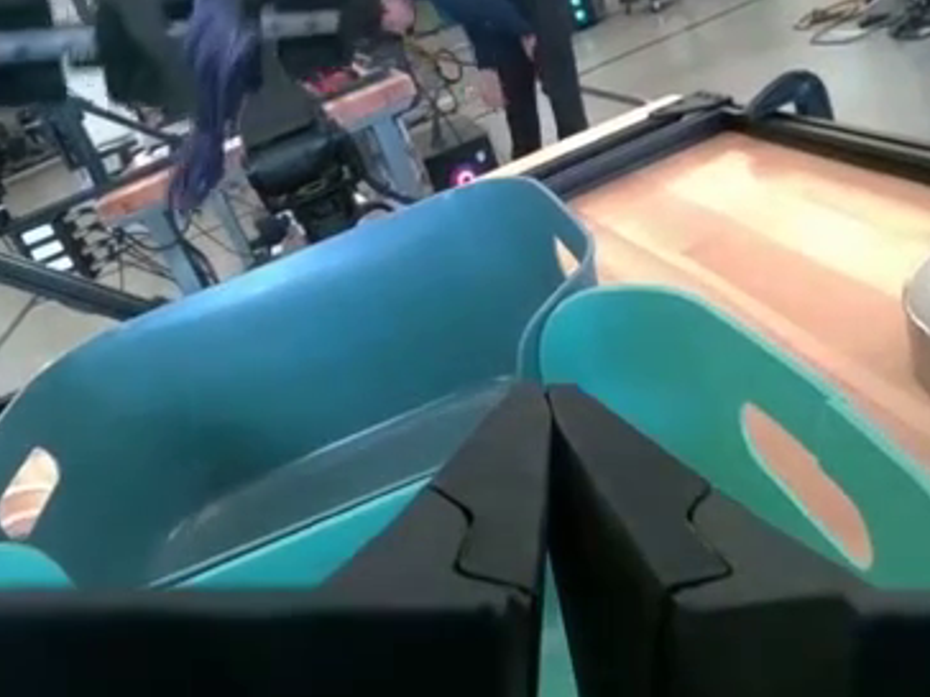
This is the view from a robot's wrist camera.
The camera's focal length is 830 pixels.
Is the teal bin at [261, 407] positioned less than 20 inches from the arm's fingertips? yes
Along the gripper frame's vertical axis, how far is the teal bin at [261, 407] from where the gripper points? down by 7.3 inches
